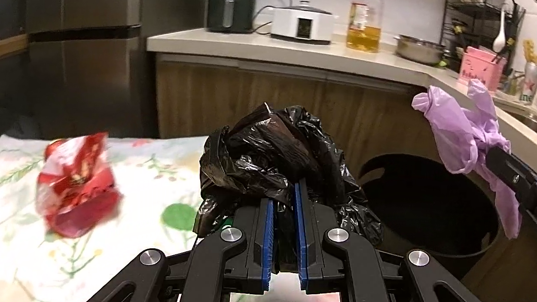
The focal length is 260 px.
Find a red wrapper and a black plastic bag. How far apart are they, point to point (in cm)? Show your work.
Red wrapper: at (76, 185), depth: about 23.5 cm
Black plastic bag: at (272, 148), depth: about 11.4 cm
Gap across the image: about 25.5 cm
Depth gap = 23.5 - 11.4 = 12.1 cm
Total distance = sqrt(gap across the image^2 + depth gap^2) = sqrt(25.5^2 + 12.1^2) = 28.2 cm
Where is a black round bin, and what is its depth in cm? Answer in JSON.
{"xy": [434, 211], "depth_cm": 38.6}
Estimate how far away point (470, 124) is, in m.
0.160
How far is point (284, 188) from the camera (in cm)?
10.4
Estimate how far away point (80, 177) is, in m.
0.244
